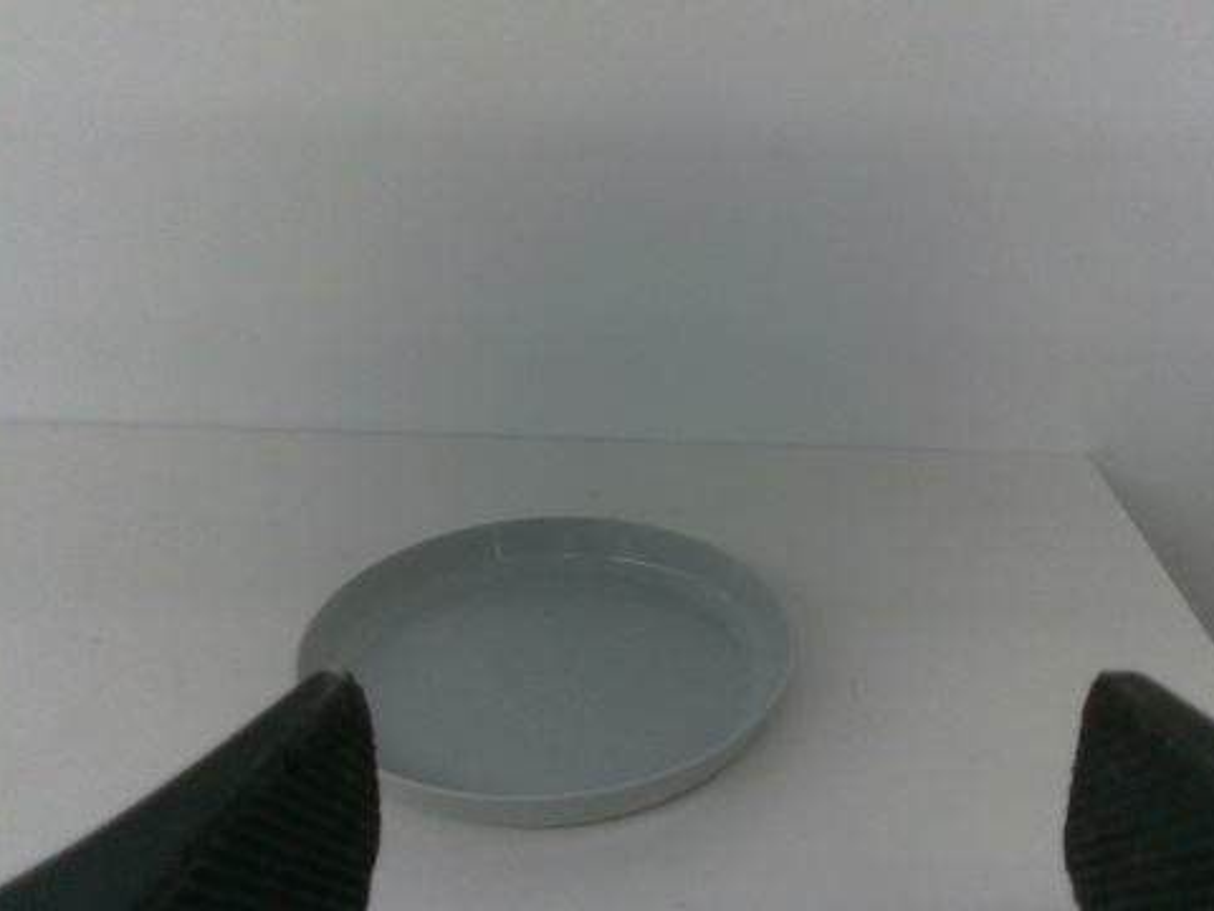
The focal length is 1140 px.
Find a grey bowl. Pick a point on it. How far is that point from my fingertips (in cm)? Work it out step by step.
Where the fingertips would meet: at (719, 770), depth ≈ 11.9 cm
Grey bowl: at (560, 646), depth ≈ 46.3 cm
Ahead = object depth - fingertip depth = 46.3 - 11.9 = 34.4 cm
Right of the fingertips ≈ -4.3 cm
Down from the fingertips ≈ 4.3 cm
Total distance = sqrt(ahead^2 + right^2 + down^2) = sqrt(34.4^2 + (-4.3)^2 + 4.3^2) = 34.9 cm
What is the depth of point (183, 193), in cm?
61.0
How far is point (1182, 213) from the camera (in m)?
0.592
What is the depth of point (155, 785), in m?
0.382
